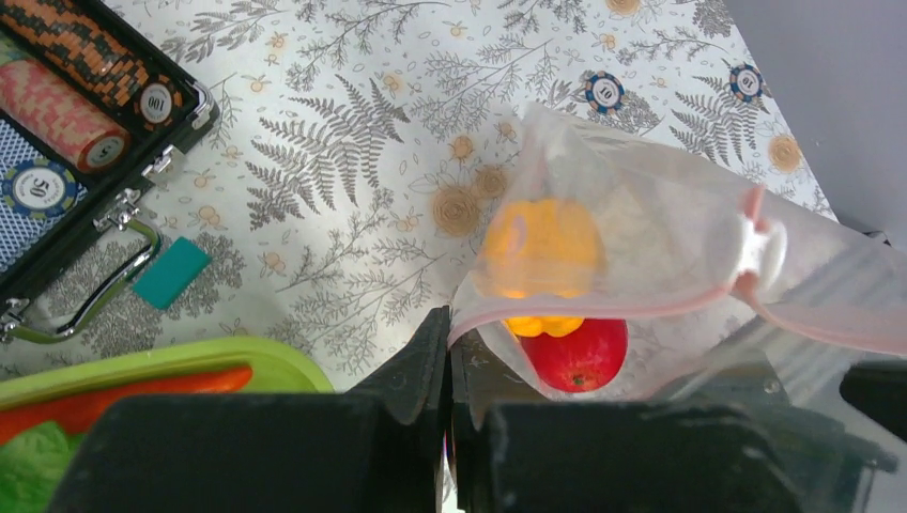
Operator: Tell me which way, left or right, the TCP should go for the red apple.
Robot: Right.
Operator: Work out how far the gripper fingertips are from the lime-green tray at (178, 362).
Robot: About 0.227 meters.
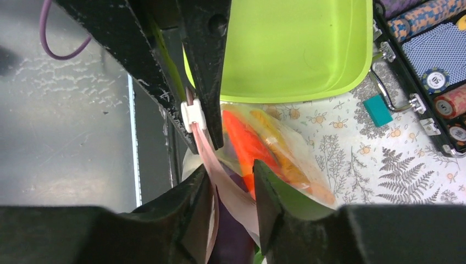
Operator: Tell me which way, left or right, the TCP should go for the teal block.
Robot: Right.
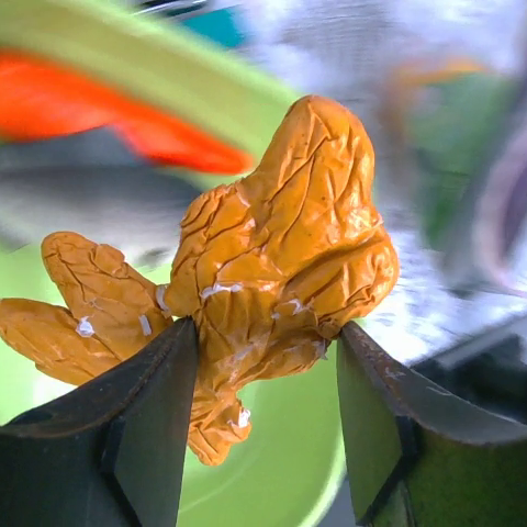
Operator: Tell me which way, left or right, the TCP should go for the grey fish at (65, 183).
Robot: Left.
